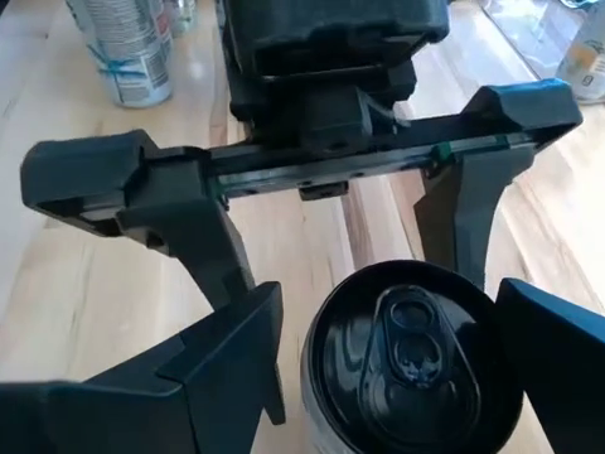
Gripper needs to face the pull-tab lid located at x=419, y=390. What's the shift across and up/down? Slide 0.2 inches to the right and 0.7 inches down.
